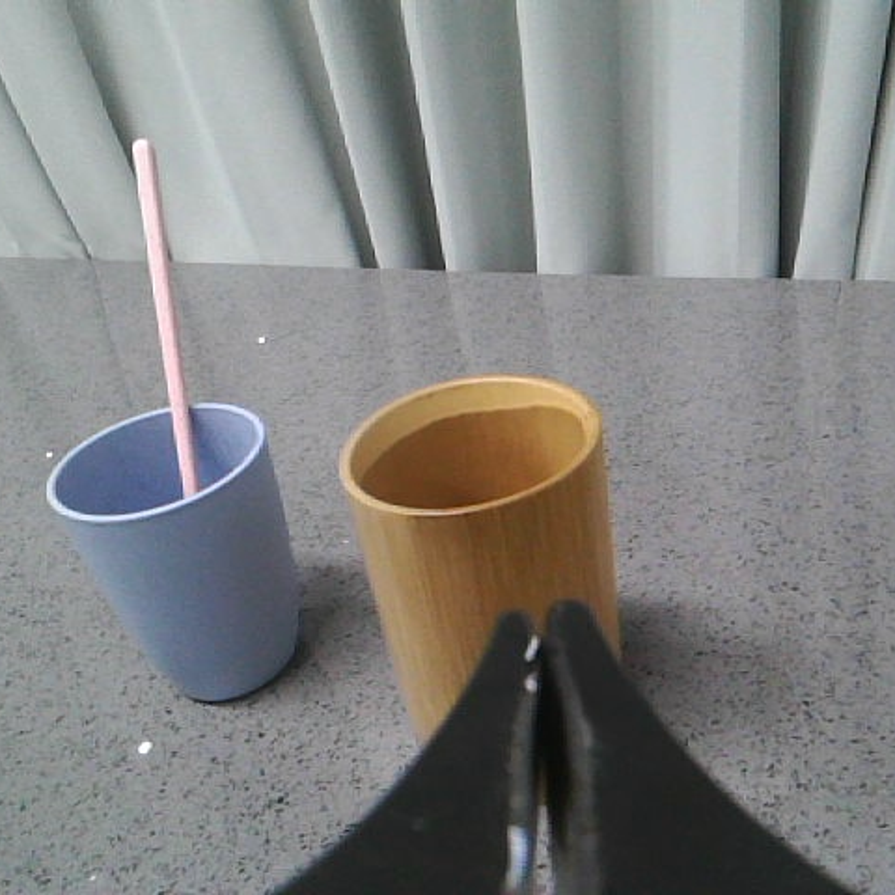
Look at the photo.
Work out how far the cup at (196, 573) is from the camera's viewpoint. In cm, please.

33.1 cm.

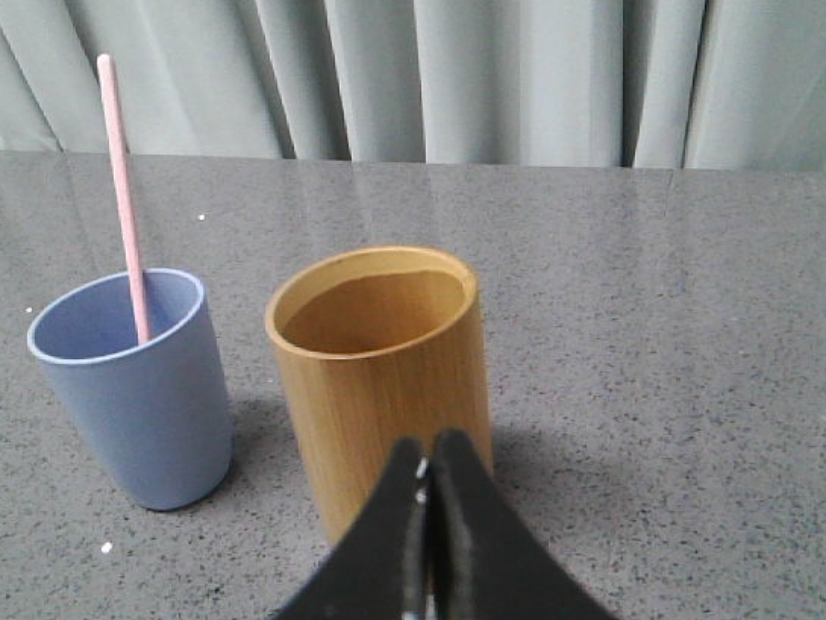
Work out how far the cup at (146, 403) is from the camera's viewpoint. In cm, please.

33.0 cm.

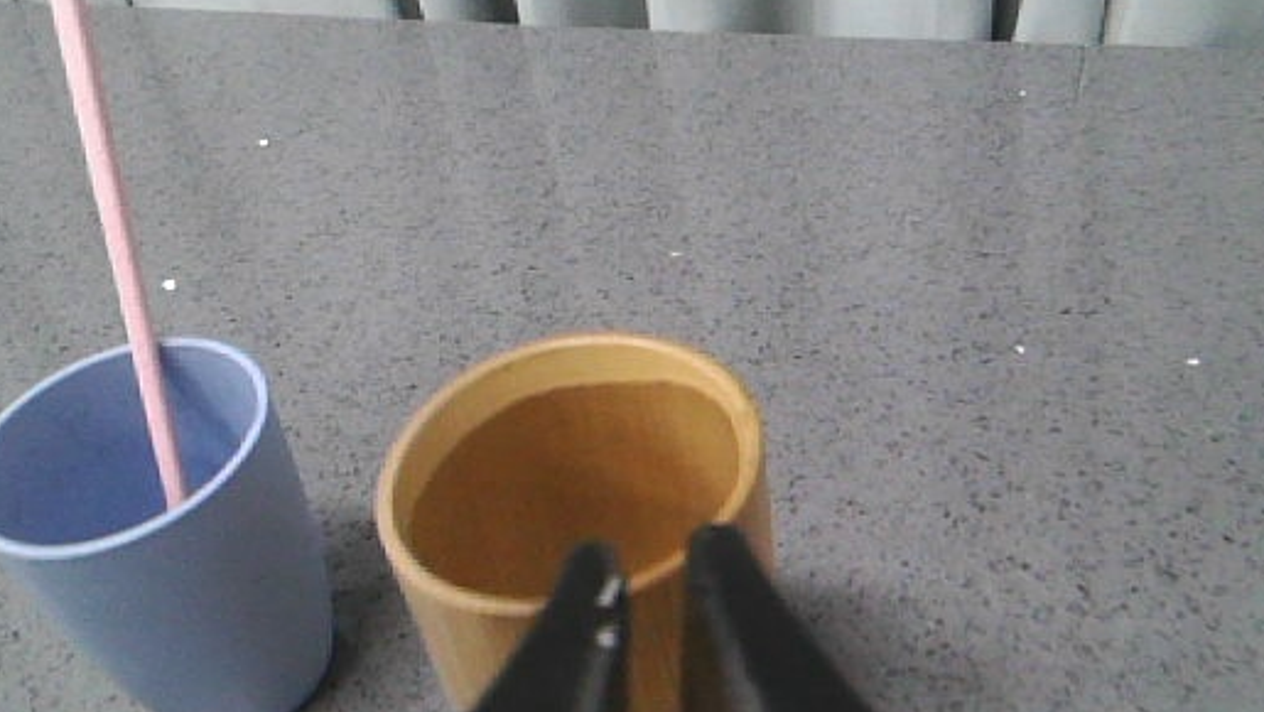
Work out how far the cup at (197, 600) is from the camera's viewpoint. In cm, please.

30.6 cm.

